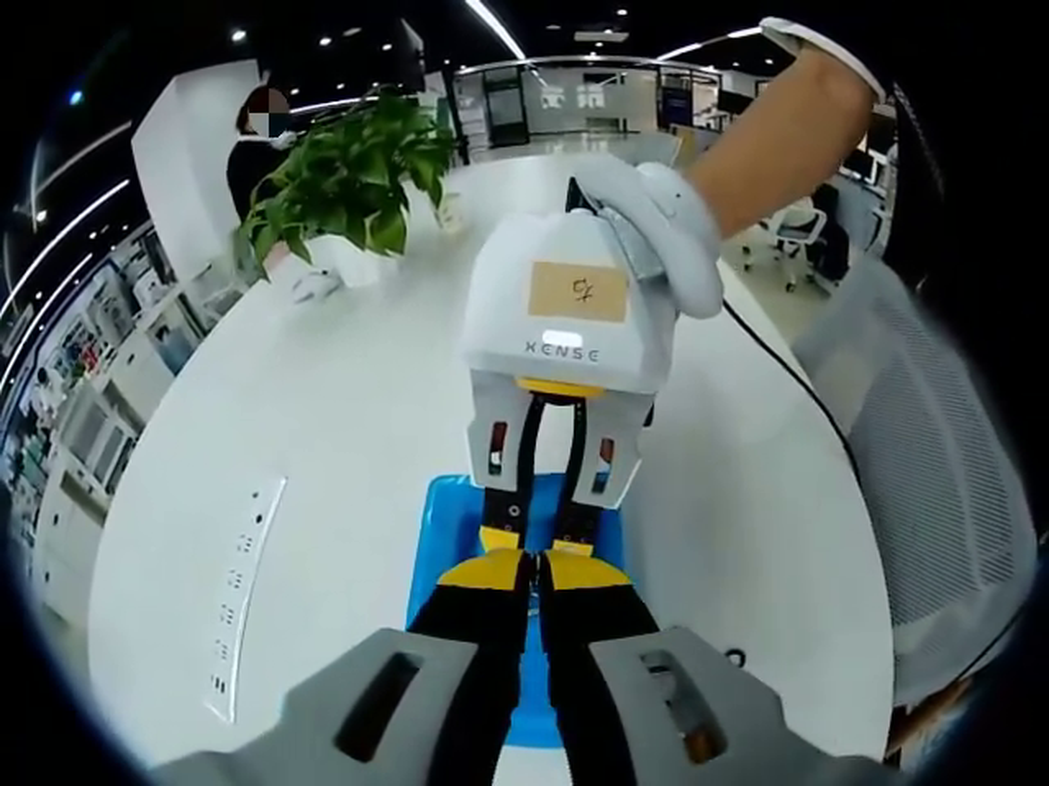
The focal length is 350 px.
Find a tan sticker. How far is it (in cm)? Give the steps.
Position in the image: (566, 290)
Opposite edges: (532, 288), (627, 296)
Size in the image = sqrt((627 - 532)^2 + (296 - 288)^2) = 95 px
Actual size: about 2.5 cm
Distance = focal length * actual size / size in the image = 350 * 2.5 / 95 = 9.2 cm
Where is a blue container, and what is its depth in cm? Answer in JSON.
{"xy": [449, 541], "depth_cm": 22.3}
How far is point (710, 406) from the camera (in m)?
0.298
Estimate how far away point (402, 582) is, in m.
0.219
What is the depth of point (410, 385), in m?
0.362
